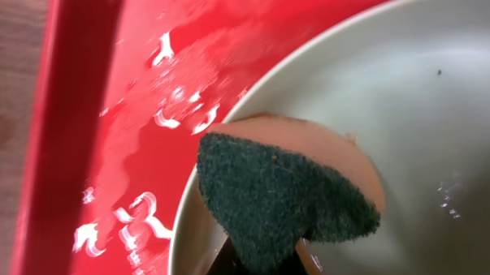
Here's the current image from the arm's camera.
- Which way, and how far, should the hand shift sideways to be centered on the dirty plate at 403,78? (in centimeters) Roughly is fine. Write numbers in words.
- right: five centimetres
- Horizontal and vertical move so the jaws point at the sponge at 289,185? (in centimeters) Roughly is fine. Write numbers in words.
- right: one centimetre / up: three centimetres
